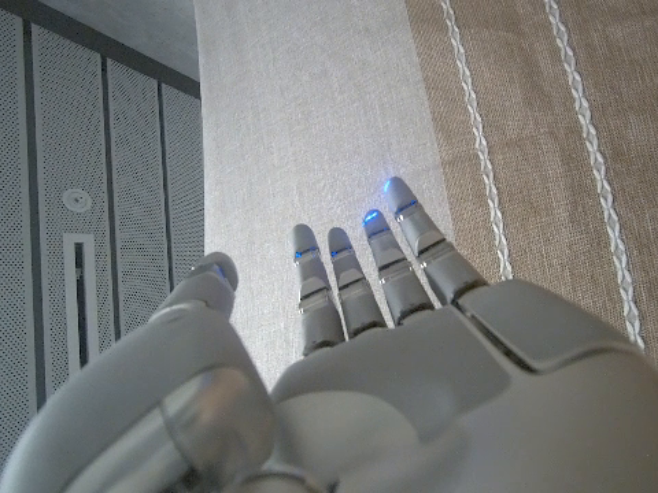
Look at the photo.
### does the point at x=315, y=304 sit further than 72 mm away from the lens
Yes

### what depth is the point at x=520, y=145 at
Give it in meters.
0.333 m

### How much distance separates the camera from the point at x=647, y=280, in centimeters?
25.9 cm

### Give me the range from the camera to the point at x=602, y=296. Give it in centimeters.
27.7 cm

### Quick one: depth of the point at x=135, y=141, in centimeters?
129.1 cm

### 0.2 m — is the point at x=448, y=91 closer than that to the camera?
No

